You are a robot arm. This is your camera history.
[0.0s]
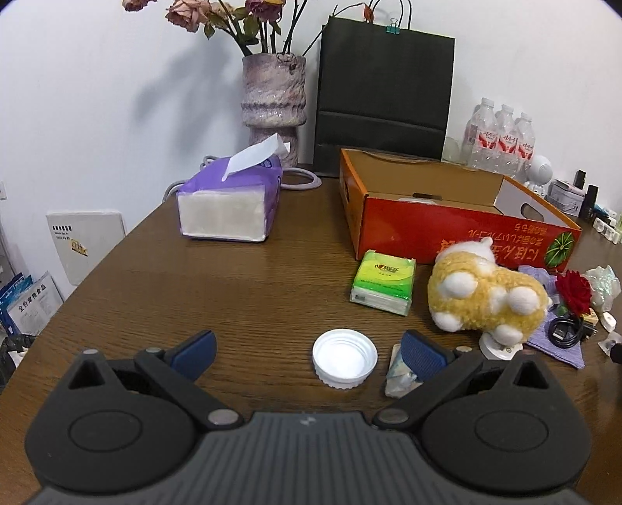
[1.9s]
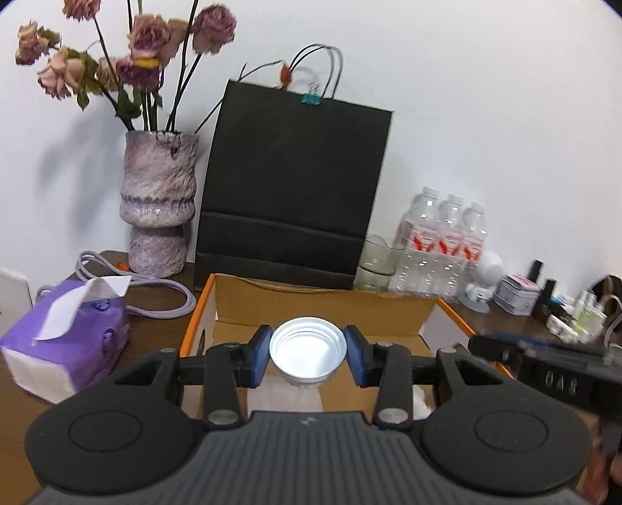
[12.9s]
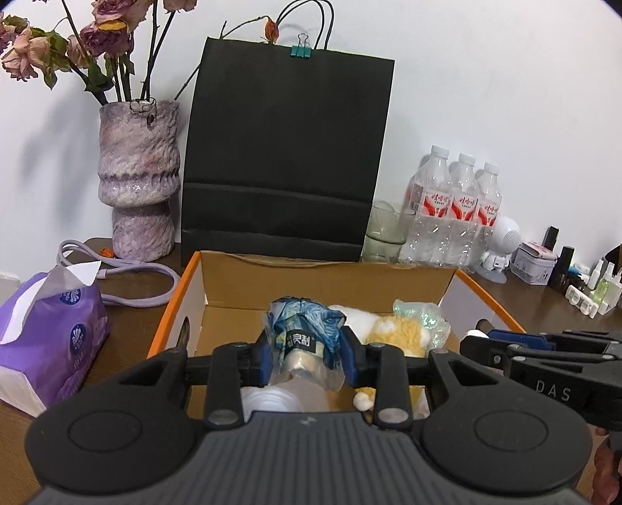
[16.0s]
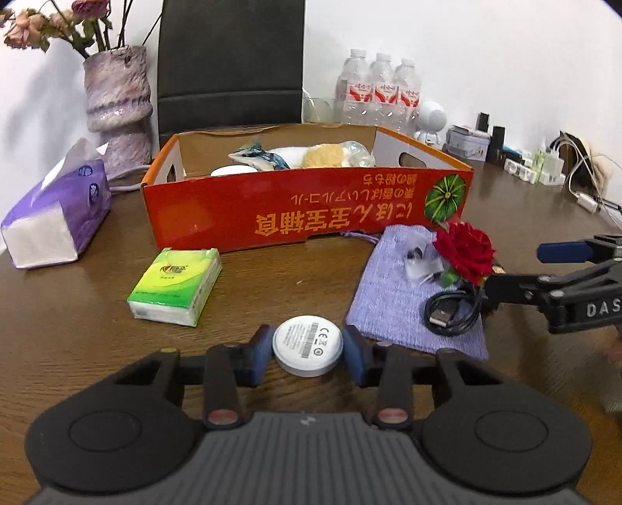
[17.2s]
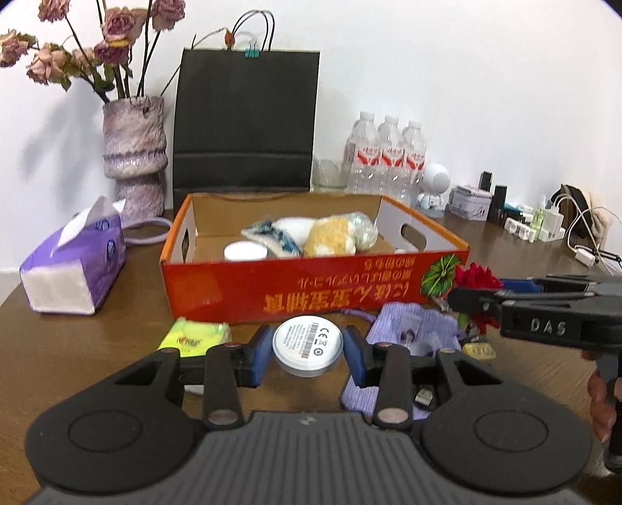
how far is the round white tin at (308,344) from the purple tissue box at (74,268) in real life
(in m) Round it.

Roughly 0.24 m.

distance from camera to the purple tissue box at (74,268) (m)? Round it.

Roughly 0.22 m.

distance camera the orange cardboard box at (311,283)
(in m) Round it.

Close to 0.26 m.

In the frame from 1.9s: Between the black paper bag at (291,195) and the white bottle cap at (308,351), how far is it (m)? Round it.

I get 0.32 m.

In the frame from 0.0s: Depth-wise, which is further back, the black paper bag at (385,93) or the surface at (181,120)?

My answer is the surface at (181,120).

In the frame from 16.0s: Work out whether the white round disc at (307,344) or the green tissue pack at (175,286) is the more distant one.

The green tissue pack is further away.

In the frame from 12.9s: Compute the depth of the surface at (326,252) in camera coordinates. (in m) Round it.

Maybe 0.40 m.

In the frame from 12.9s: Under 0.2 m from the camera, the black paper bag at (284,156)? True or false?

False

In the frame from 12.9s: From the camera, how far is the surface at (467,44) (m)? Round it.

Roughly 0.37 m.

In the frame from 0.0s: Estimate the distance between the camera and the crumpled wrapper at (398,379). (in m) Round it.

It's about 0.16 m away.

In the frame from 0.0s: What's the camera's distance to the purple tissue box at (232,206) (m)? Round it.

Roughly 0.29 m from the viewpoint.

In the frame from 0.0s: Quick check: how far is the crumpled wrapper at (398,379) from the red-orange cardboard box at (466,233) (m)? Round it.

They're about 0.18 m apart.

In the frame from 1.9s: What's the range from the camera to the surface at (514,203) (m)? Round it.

I'd say 0.57 m.

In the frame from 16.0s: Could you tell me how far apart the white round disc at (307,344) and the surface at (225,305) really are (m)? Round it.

Around 0.07 m.

